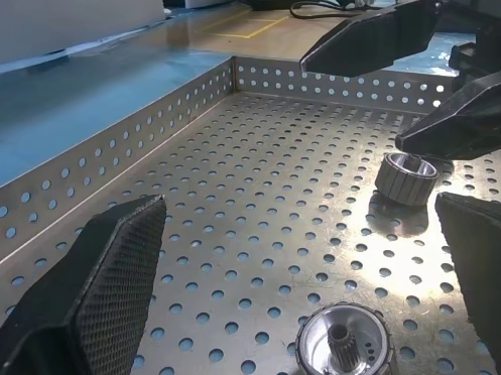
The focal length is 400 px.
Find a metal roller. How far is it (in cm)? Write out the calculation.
Pixel: (346, 360)
Edge pixels: (295, 356), (395, 356)
Size in pixels = 395 - 295 = 100 px
True size ≈ 3.6 cm
Depth = focal length × true size / size in pixels = 400 × 3.6 / 100 = 14.4 cm
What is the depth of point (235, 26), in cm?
78.1
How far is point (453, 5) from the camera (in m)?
0.181
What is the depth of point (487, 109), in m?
0.126
